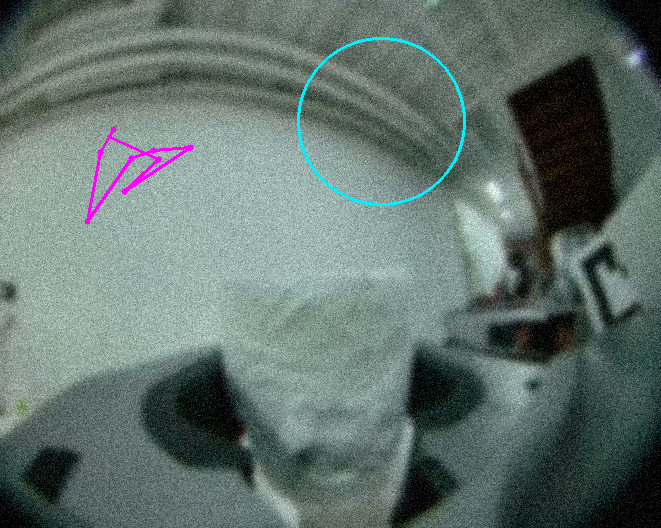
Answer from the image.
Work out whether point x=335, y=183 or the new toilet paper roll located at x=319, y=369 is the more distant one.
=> point x=335, y=183
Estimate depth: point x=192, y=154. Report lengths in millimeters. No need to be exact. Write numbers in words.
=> seven hundred ninety millimetres
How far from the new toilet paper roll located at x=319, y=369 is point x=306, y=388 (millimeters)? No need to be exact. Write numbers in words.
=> eleven millimetres
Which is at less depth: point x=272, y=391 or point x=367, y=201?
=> point x=272, y=391
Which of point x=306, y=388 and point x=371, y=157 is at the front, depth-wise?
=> point x=306, y=388
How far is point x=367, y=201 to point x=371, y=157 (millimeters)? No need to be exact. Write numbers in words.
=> six hundred thirty-two millimetres
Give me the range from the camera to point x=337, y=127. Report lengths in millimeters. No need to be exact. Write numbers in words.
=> one thousand four hundred eighty-seven millimetres
